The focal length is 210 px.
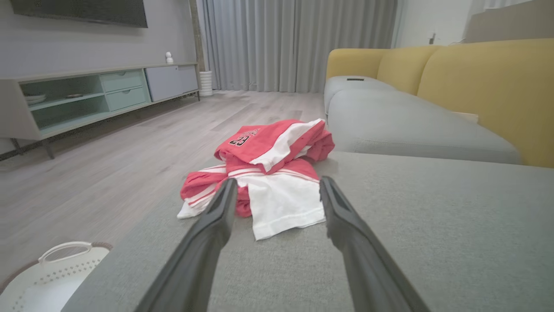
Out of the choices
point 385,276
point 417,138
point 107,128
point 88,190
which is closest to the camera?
point 385,276

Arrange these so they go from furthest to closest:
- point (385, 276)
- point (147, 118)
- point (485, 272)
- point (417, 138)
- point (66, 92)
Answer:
point (147, 118)
point (66, 92)
point (417, 138)
point (485, 272)
point (385, 276)

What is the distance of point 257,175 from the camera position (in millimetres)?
314

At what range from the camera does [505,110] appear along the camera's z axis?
0.76 m

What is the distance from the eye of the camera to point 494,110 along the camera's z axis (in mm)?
818

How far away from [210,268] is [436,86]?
65.58 inches

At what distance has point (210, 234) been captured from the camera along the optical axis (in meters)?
0.07

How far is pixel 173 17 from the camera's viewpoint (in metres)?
2.83

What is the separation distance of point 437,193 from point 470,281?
158 millimetres

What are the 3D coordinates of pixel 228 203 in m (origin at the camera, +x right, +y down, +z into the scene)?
(-0.020, 0.016, 0.088)

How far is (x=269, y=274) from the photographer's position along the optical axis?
9.02 inches

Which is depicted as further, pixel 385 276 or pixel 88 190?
pixel 88 190

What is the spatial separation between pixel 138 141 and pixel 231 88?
2735 millimetres

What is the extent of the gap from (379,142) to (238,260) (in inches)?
24.28

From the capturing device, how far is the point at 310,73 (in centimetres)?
366.8

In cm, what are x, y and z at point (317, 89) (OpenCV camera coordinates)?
(72.3, -134.2, 376.4)

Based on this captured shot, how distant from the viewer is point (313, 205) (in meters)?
0.30

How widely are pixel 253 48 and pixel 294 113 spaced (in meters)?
1.99

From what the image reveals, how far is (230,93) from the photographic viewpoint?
3.64 meters

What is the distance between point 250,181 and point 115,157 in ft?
4.85

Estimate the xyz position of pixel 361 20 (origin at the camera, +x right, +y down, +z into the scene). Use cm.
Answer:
(130.5, -222.8, 318.9)

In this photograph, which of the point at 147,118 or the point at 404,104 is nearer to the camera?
the point at 404,104
